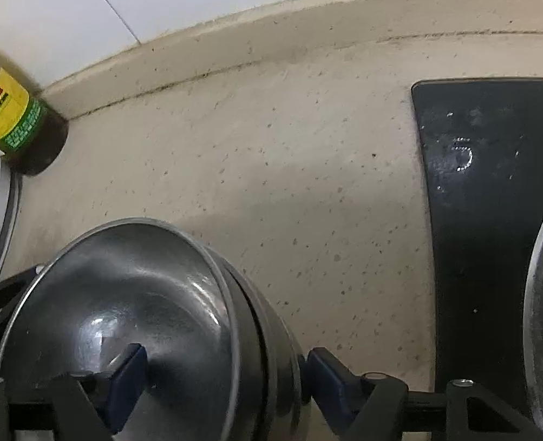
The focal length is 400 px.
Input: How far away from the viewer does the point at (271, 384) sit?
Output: 9.5 cm
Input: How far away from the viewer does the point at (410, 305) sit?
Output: 18.7 cm
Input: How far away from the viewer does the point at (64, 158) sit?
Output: 35.0 cm
